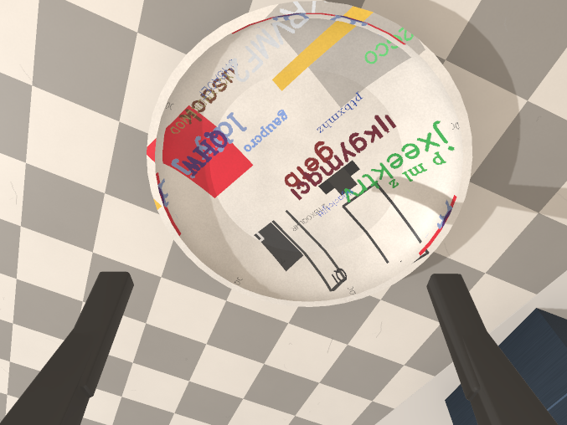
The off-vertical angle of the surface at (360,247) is 67 degrees.
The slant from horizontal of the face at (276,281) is 38 degrees.
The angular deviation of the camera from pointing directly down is 28 degrees.
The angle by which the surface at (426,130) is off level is 29 degrees.
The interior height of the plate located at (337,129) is 16 millimeters.
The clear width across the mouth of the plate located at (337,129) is 133 millimeters.
